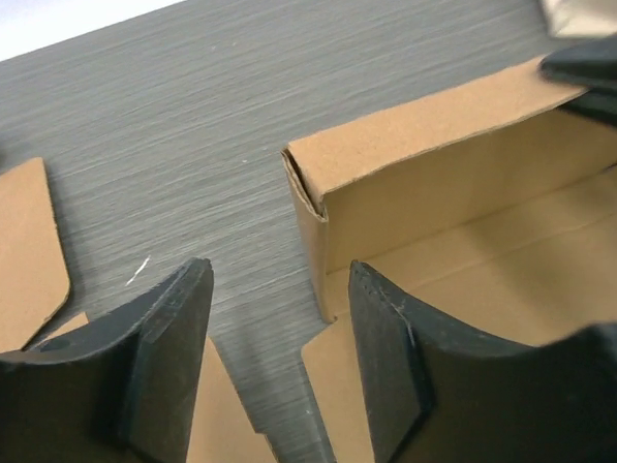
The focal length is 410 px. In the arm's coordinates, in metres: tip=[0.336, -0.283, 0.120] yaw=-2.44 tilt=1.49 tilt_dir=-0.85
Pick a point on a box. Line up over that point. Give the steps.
Box: at (11, 266)
Where the gripper would land: (306, 354)
Error right in the picture ≈ -0.210 m
Error up in the picture ≈ 0.070 m
Picture right, in the arm's axes = (cos(yaw), sin(yaw)) = (cos(-2.44), sin(-2.44)) = (-0.764, -0.645)
Picture up, in the arm's axes = (-sin(yaw), cos(yaw)) = (0.645, -0.764)
Move = error right * picture right + error up * picture up = -0.210 * (-0.764, -0.645) + 0.070 * (0.645, -0.764) = (0.206, 0.082) m
New position = tip + move = (0.336, -0.283) + (0.206, 0.082) = (0.542, -0.201) m
Distance to move = sqrt(0.206^2 + 0.082^2) = 0.222 m
Lined up before moving (within 0.02 m)? 0.222 >= 0.02, so no
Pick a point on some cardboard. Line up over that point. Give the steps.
Cardboard: at (475, 191)
Where the gripper would land: (306, 354)
Error right in the picture ≈ 0.100 m
Error up in the picture ≈ 0.069 m
Picture right, in the arm's axes = (cos(yaw), sin(yaw)) = (cos(-2.44), sin(-2.44)) = (-0.764, -0.645)
Picture up, in the arm's axes = (-sin(yaw), cos(yaw)) = (0.645, -0.764)
Move = error right * picture right + error up * picture up = 0.100 * (-0.764, -0.645) + 0.069 * (0.645, -0.764) = (-0.032, -0.117) m
New position = tip + move = (0.336, -0.283) + (-0.032, -0.117) = (0.304, -0.400) m
Distance to move = sqrt((-0.032)^2 + (-0.117)^2) = 0.121 m
Lined up before moving (within 0.02 m)? 0.121 >= 0.02, so no
